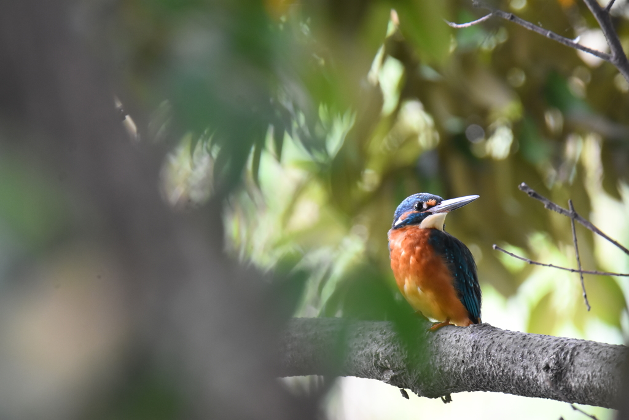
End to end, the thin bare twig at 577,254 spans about 74 mm.
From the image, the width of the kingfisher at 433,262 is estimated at 65 mm.
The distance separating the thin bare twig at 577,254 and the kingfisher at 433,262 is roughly 156 mm.
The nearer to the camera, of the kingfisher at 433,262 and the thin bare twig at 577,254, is the thin bare twig.
